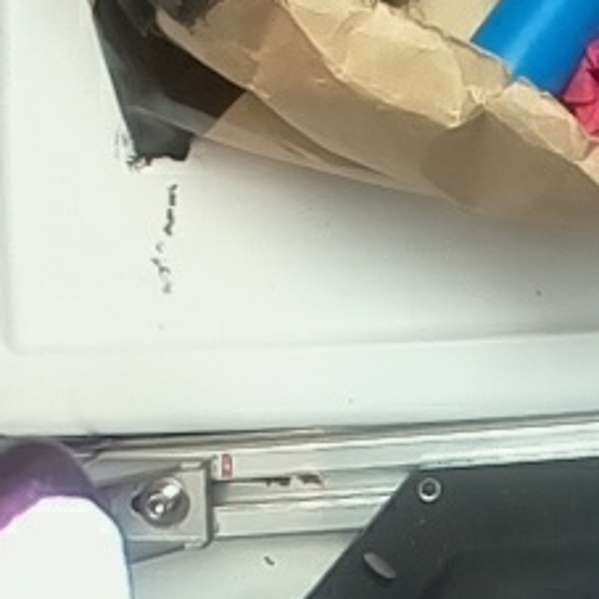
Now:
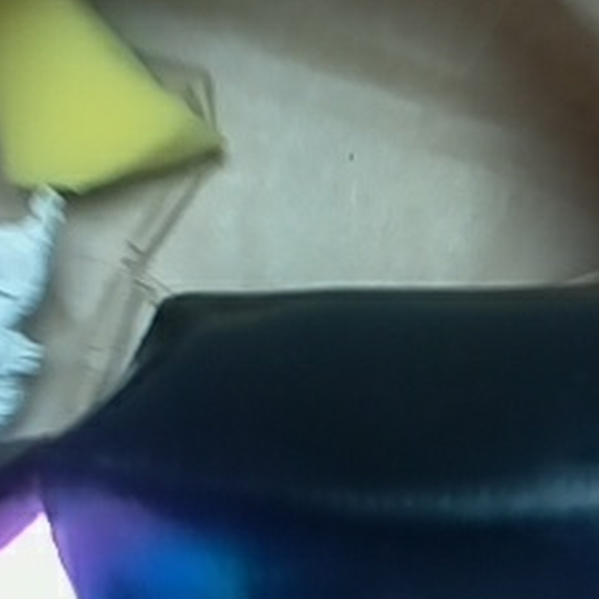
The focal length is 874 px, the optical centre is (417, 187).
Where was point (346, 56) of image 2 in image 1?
out of view
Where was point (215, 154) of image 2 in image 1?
out of view
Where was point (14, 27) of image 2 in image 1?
out of view
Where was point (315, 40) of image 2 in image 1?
out of view
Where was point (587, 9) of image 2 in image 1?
out of view
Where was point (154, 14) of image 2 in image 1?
out of view
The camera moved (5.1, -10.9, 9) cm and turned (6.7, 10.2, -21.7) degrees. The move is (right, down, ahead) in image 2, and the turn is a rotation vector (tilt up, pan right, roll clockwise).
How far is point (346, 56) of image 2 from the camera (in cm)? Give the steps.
In image 1: out of view, so can't triangulate
Depth ≈ 23.9 cm
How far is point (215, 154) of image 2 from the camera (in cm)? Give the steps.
In image 1: out of view, so can't triangulate
Depth ≈ 22.9 cm
